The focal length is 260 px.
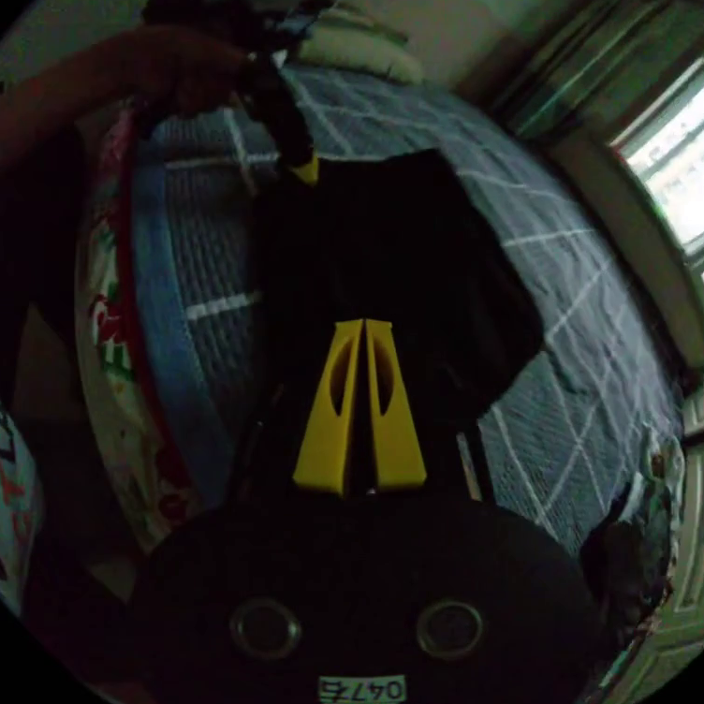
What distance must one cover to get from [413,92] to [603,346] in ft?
3.78

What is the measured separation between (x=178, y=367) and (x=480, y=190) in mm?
684

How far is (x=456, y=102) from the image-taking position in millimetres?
916

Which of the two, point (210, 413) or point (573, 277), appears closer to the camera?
point (210, 413)

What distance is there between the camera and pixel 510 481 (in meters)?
0.28

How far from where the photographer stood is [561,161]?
1.19 metres

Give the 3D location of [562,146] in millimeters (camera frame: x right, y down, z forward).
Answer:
(1501, -1464, 1125)

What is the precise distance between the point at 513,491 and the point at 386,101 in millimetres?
964

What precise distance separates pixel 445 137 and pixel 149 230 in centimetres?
79.3

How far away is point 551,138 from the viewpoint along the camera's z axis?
113.6 cm

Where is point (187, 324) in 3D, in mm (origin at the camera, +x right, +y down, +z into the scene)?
(-146, -21, 209)

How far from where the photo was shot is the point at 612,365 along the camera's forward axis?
0.52 meters

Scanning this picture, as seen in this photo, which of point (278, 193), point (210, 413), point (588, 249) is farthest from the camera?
point (588, 249)

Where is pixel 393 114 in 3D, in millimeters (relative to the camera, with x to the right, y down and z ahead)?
(97, -631, 519)

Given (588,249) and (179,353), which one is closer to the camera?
(179,353)

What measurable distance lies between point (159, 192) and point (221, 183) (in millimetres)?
78

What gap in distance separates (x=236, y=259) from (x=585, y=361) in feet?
2.29

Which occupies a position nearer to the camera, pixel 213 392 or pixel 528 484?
pixel 213 392

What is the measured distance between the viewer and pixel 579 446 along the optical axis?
1.172 feet

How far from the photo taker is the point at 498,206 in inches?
20.46

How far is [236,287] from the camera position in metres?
0.24

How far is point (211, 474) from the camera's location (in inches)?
7.15

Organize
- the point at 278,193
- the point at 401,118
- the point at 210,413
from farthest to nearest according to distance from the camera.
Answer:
the point at 401,118, the point at 278,193, the point at 210,413
